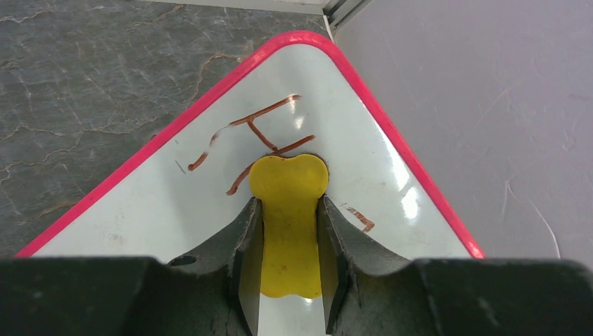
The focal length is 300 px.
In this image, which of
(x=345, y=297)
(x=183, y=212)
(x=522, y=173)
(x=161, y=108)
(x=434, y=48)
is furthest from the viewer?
(x=434, y=48)

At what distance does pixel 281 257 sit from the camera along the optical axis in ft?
0.45

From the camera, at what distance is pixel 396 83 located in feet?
1.36

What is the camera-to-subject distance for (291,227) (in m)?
0.14

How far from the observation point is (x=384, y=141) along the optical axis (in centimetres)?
14.6

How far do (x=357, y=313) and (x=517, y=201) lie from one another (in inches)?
13.64

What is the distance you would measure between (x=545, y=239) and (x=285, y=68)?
333 millimetres

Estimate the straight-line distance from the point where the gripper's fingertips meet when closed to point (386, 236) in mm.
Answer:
52

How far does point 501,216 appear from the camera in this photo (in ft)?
1.11

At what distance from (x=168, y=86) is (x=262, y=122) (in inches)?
7.54

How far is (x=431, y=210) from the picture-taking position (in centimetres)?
15.2

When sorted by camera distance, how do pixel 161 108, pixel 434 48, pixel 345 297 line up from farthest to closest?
pixel 434 48 → pixel 161 108 → pixel 345 297

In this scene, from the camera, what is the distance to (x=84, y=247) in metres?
0.17

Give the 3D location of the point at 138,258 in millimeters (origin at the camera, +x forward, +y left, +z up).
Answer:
(34, 18, -10)

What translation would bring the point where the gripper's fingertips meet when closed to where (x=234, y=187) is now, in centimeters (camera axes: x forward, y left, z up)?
(0.3, 2.9, 0.8)

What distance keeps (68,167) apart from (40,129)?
0.04 meters

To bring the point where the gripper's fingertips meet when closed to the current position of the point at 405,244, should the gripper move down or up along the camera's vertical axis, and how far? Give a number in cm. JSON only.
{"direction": "down", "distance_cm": 2.2}

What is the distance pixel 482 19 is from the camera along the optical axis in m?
0.31

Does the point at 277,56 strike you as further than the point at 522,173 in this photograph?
No

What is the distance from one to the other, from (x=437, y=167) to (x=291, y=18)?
0.887 ft

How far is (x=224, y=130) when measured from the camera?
14.7 centimetres

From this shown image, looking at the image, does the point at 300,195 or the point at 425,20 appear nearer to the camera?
the point at 300,195

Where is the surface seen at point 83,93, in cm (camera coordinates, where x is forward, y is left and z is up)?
(25.5, 18.0, 6.4)

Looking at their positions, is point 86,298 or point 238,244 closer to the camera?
point 86,298

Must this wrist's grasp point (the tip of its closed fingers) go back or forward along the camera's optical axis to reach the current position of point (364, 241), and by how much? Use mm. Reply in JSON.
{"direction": "back", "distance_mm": 59}

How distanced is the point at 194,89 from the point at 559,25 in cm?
34.2

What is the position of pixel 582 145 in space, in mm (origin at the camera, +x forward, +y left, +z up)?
(270, -259, 21)
